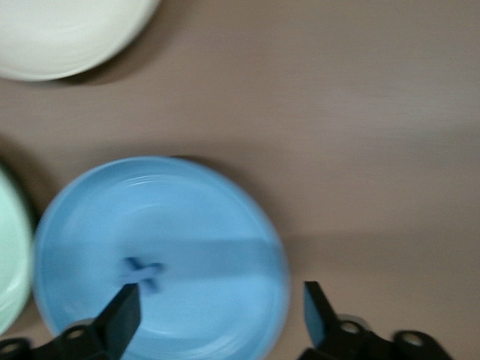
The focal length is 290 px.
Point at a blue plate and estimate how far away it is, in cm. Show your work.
Position in the image: (225, 225)
Endpoints: (34, 258), (286, 258)
Span in the image = 286 - 34 = 252 px
Actual span ~ 19.9 cm
Distance = focal length * actual span / span in the image = 290 * 19.9 / 252 = 22.9 cm
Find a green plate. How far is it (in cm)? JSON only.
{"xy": [10, 255], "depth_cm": 25.0}
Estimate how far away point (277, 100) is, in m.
0.219
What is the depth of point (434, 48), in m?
0.204
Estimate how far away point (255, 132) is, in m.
0.224
